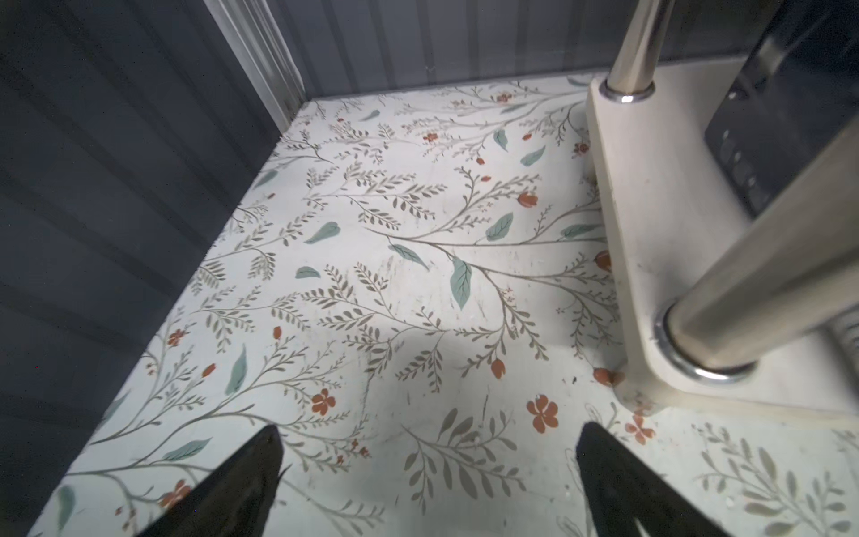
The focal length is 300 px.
Input: Gripper pointing at the white shelf board at [675, 215] with under 4.9 cm of offset from its axis?
A. No
B. Yes
Output: A. No
Input: Measured only along the gripper's pointing direction, how far away from the fingertips is the white shelf board at [675, 215]?
A. 12.4 cm
B. 3.9 cm
C. 6.9 cm
Output: C. 6.9 cm
